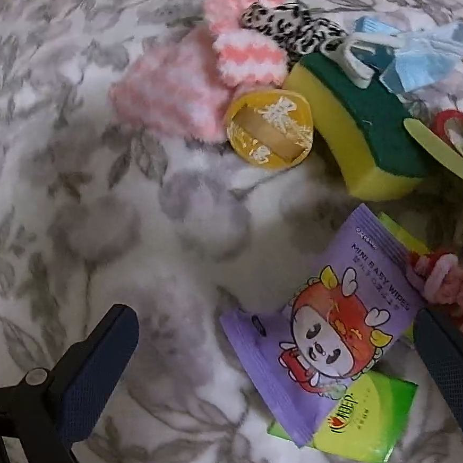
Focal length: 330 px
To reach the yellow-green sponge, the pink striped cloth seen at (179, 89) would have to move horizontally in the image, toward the right.
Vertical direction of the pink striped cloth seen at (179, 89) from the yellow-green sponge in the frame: up
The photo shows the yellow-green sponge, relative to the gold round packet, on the right.
